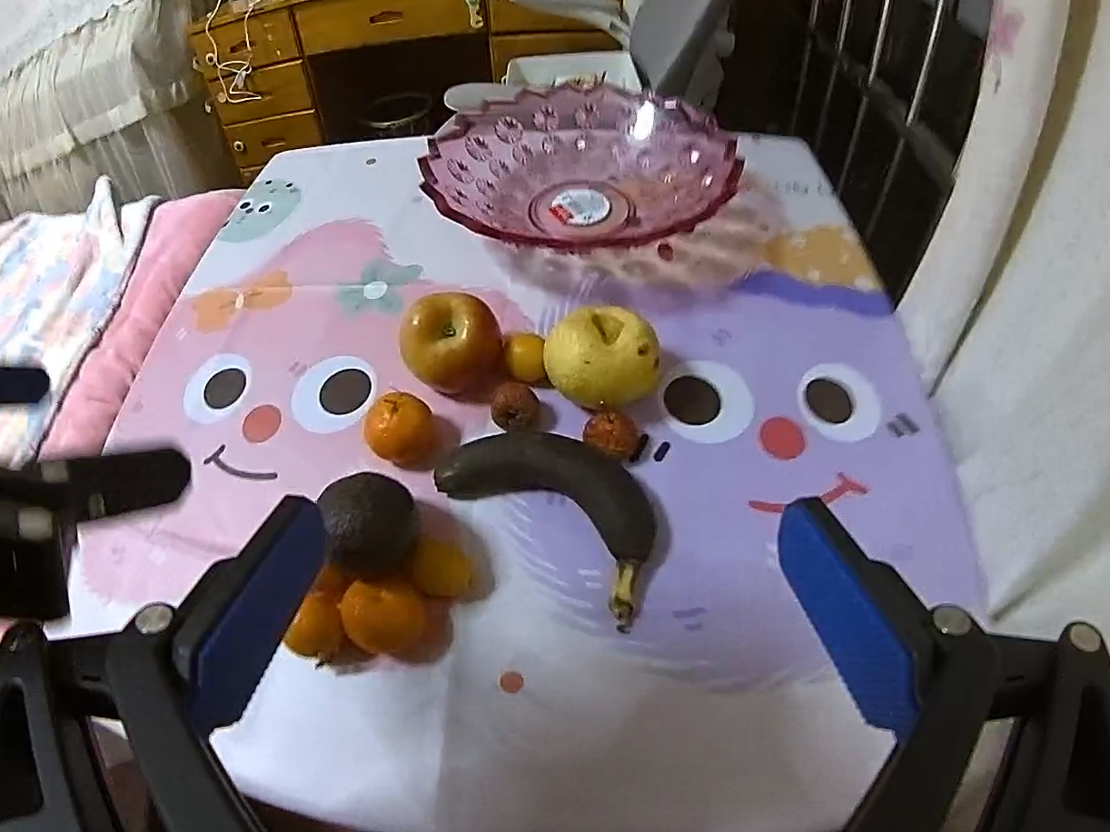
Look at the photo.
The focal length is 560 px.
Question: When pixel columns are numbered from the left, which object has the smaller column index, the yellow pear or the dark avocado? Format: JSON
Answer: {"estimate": "the dark avocado"}

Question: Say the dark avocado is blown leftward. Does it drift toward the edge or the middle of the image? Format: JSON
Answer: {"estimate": "the edge"}

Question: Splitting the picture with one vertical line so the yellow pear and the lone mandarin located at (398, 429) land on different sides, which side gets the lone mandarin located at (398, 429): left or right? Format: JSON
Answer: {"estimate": "left"}

